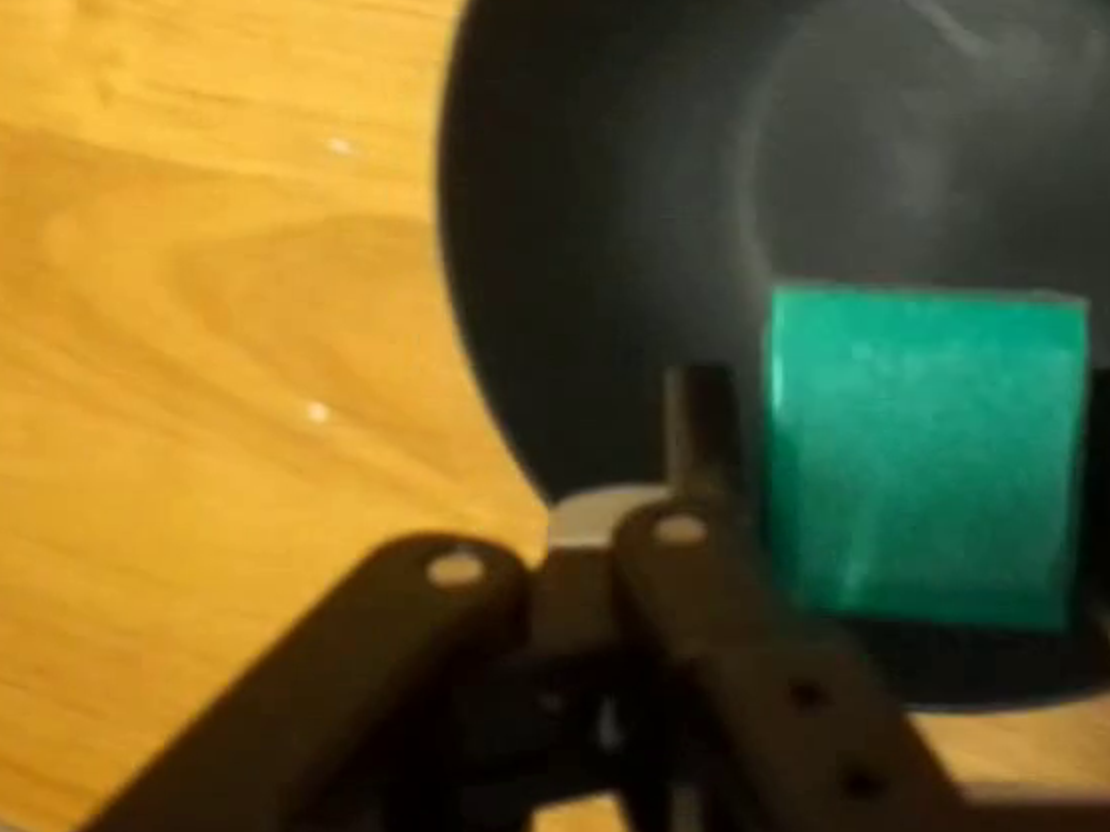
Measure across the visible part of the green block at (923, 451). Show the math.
Real span ≈ 3.4 cm
Endpoints: (919, 623), (927, 291)
Apparent span = sqrt((927 - 919)^2 + (623 - 291)^2) = 332 px
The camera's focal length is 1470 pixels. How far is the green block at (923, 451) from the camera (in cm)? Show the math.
Distance from the camera = focal length * real span / apparent span = 1470 * 3.4 / 332 = 15.1 cm
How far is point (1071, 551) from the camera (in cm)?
14.9
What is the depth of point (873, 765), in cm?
8.9
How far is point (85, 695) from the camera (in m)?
0.425
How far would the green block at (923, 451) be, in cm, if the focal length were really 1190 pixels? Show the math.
Distance from the camera = focal length * real span / apparent span = 1190 * 3.4 / 332 = 12.2 cm
